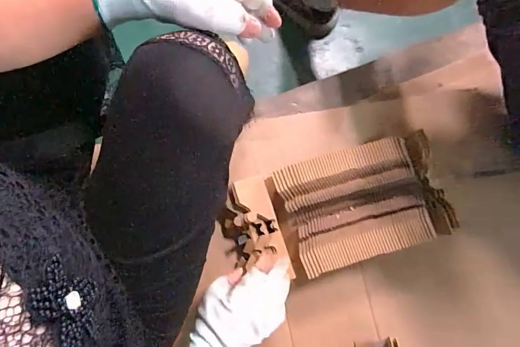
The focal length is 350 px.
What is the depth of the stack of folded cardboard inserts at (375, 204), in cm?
54.1
